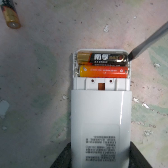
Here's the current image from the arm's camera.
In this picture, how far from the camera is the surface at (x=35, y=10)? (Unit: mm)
108 millimeters
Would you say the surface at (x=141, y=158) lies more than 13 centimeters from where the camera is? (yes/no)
no
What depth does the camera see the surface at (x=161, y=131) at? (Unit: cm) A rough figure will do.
8 centimeters
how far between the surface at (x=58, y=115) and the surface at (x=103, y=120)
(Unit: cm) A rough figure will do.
5 centimeters
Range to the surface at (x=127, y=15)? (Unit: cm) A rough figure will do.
10 centimeters
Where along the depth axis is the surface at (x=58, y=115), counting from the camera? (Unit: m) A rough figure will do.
0.10 meters
